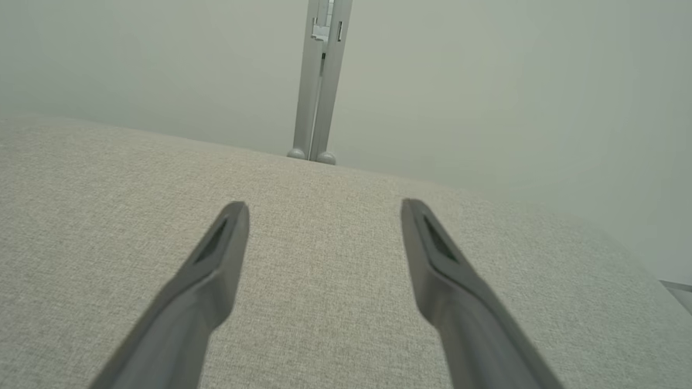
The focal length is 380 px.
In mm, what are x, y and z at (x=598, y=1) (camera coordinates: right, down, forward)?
(423, -324, 661)

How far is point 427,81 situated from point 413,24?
0.11m

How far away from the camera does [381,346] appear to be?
10.00 inches

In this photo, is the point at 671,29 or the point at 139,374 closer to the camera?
the point at 139,374

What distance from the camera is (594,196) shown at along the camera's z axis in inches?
32.94

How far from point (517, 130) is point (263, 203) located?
59.9cm

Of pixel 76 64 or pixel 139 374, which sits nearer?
pixel 139 374

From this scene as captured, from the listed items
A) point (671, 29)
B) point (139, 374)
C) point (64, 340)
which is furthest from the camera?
point (671, 29)

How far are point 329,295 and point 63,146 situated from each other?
1.124 feet

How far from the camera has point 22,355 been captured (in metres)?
0.20

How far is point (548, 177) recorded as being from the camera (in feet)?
2.69

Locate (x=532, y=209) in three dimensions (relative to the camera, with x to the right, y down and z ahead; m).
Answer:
(0.227, 0.018, 0.490)

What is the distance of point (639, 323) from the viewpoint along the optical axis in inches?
13.19

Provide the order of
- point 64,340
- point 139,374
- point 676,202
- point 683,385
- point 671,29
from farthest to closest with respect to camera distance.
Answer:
point 676,202
point 671,29
point 683,385
point 64,340
point 139,374

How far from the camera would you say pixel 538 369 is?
0.07 metres

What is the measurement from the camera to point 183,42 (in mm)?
701

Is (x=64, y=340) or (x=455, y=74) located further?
(x=455, y=74)

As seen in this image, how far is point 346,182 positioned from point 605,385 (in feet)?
0.93

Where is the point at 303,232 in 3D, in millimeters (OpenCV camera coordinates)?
(-37, 33, 336)

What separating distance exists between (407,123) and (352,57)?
0.555ft

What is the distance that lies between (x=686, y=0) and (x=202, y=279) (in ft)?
2.94

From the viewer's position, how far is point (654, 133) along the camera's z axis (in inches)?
30.23

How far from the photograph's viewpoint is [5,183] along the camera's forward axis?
31.2 centimetres
